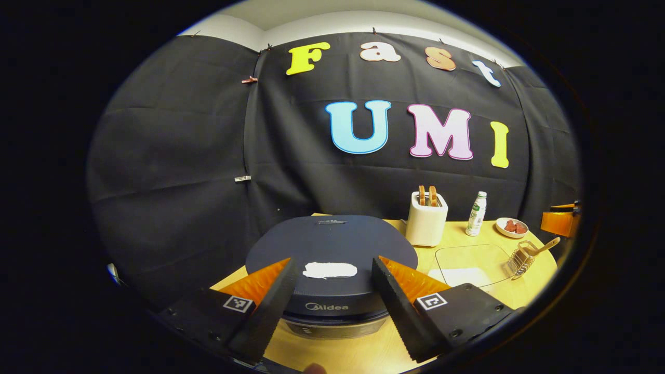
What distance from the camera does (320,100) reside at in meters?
0.753

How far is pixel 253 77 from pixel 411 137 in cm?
108.4

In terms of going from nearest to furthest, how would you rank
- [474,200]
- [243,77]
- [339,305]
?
[339,305] < [474,200] < [243,77]

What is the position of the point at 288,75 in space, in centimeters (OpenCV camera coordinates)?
(-26.5, -76.2, 75.4)

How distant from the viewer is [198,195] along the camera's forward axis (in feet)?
2.038

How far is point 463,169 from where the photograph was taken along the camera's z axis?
643 mm

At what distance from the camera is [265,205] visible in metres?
0.970

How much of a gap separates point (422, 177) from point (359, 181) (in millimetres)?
319

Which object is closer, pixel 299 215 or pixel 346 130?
pixel 346 130

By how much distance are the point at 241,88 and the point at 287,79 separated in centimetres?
31.2

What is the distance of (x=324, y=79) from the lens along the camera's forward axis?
719 mm

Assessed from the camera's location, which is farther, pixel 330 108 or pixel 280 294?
pixel 330 108

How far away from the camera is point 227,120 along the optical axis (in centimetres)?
73.6

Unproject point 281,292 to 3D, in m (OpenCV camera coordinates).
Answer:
(-0.035, 0.082, 0.089)

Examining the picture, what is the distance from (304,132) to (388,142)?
431mm

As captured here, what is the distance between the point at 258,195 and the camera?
95.4cm

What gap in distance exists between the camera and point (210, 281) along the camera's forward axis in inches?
23.58

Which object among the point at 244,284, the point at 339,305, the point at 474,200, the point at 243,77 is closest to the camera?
the point at 244,284

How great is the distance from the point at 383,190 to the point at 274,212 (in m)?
0.654

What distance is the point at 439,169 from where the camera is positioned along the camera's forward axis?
0.692 metres

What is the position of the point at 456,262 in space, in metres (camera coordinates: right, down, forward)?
(0.394, 0.269, 0.362)

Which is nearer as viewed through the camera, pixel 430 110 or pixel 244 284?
pixel 244 284

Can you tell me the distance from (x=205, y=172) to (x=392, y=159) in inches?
36.75
